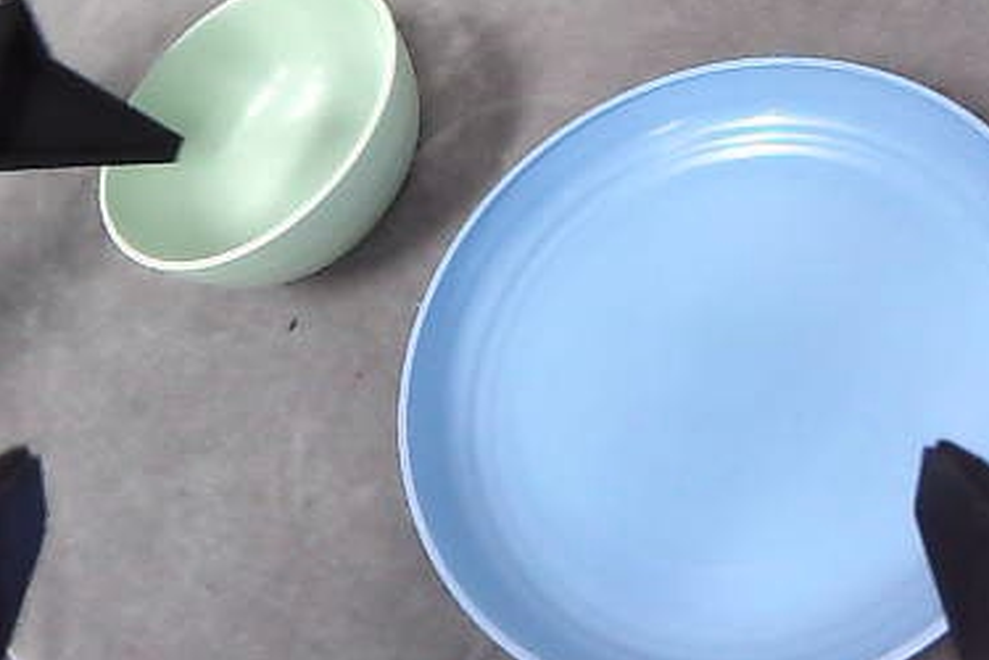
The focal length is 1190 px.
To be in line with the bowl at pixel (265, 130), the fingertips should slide 9 cm left.
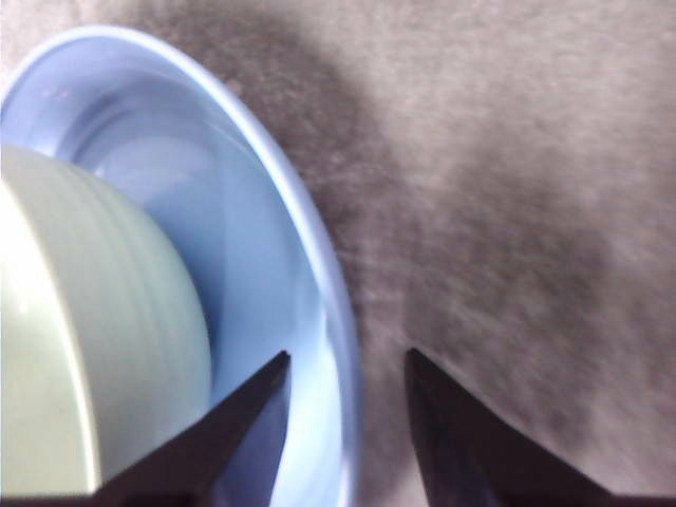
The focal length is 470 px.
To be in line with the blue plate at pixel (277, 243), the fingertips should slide 2 cm left.
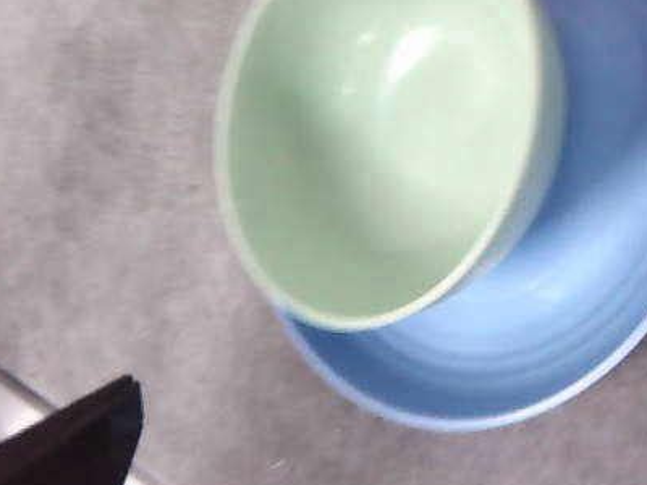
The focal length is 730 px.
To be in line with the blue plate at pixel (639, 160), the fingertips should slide 7 cm right.
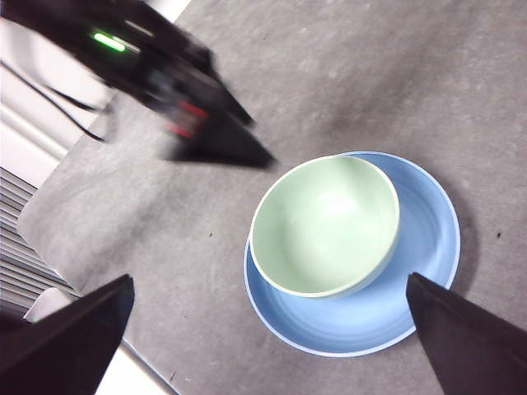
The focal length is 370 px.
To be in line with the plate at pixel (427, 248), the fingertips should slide 13 cm right.
